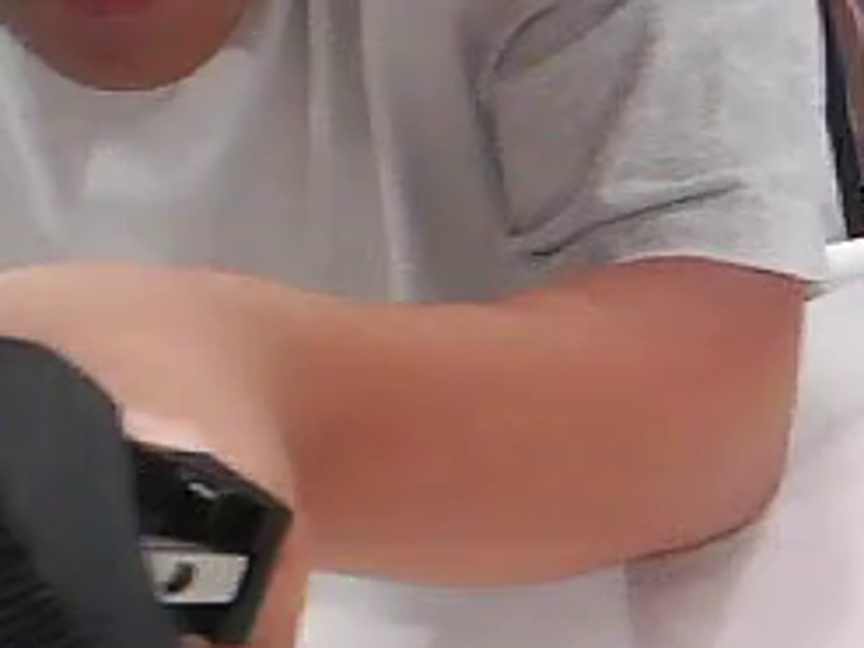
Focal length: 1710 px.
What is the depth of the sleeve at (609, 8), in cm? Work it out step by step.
True size ≈ 10.6 cm
Opposite edges: (484, 8), (816, 8)
Size in the image = 816 - 484 = 332 px
Distance = focal length * true size / size in the image = 1710 * 10.6 / 332 = 54.6 cm
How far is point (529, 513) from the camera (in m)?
0.444
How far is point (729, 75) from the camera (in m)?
0.531
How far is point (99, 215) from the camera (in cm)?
61.5
